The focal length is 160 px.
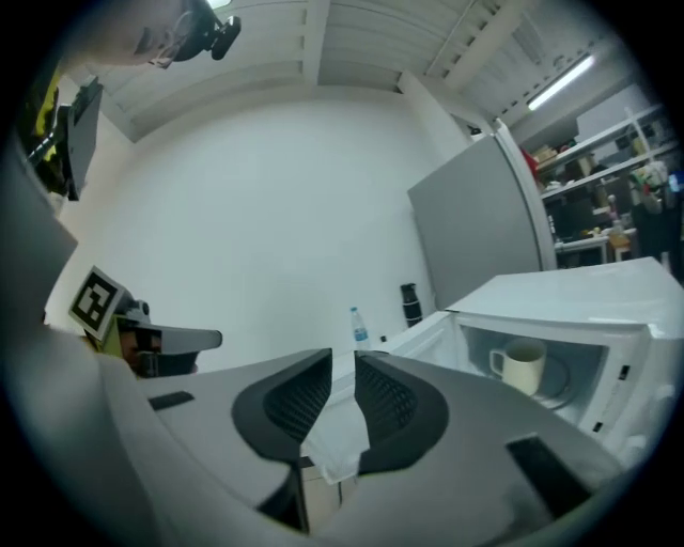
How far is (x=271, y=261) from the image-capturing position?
2.355 ft

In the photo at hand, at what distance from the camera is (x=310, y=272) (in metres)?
0.754

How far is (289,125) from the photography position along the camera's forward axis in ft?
2.585

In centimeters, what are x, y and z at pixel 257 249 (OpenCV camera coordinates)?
(-40.8, -10.4, 70.6)

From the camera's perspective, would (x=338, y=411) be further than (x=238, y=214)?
No

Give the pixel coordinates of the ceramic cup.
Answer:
[523, 369]

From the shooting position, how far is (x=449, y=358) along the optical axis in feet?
0.976

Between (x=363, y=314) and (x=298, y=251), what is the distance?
0.448 m

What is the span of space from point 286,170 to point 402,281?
878 mm

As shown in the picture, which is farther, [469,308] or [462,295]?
[462,295]

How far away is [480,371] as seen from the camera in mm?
307

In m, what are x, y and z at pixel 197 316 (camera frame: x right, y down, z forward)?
(-0.710, 0.221, 0.611)

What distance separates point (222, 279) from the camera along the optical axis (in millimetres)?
659

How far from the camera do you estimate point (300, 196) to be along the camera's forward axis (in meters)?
0.772

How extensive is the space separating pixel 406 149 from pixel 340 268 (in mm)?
1012

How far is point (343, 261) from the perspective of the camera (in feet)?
2.606

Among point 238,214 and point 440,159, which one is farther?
point 440,159

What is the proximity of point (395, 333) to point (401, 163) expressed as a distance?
3.529 ft
